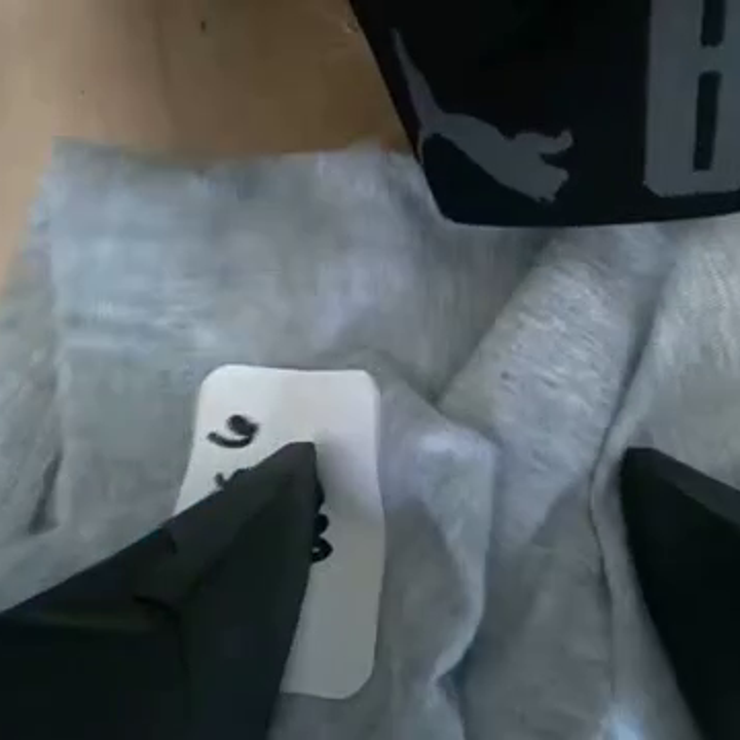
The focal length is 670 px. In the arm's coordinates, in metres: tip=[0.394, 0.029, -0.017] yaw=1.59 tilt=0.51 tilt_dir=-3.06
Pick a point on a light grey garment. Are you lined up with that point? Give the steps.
Light grey garment: at (619, 371)
Going straight down, the gripper lands at: (477, 486)
Gap right in the image ≈ 0.022 m
Gap up in the image ≈ 0.019 m
Image right, in the arm's axes = (cos(yaw), sin(yaw)) = (cos(1.59), sin(1.59)) = (-0.019, 1.000)
Image up, in the arm's axes = (-sin(yaw), cos(yaw)) = (-1.000, -0.019)
Move = gap right × image right + gap up × image up = 0.022 × (-0.019, 1.000) + 0.019 × (-1.000, -0.019) = (-0.019, 0.022) m
New position = tip + move = (0.394, 0.029) + (-0.019, 0.022) = (0.375, 0.051) m
Distance to move = √((-0.019)² + 0.022²) = 0.029 m
Lined up (within 0.02 m)? 0.029 ≥ 0.02, so no
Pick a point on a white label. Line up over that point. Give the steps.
White label: at (350, 525)
Going straight down, the gripper lands at: (477, 486)
Gap right in the image ≈ -0.020 m
Gap up in the image ≈ -0.006 m
Image right, in the arm's axes = (cos(yaw), sin(yaw)) = (cos(1.59), sin(1.59)) = (-0.019, 1.000)
Image up, in the arm's axes = (-sin(yaw), cos(yaw)) = (-1.000, -0.019)
Move = gap right × image right + gap up × image up = -0.020 × (-0.019, 1.000) + (-0.006) × (-1.000, -0.019) = (0.006, -0.020) m
New position = tip + move = (0.394, 0.029) + (0.006, -0.020) = (0.400, 0.009) m
Distance to move = √(0.006² + (-0.020)²) = 0.021 m
Lined up to begin with (within 0.02 m)? 0.021 ≥ 0.02, so no
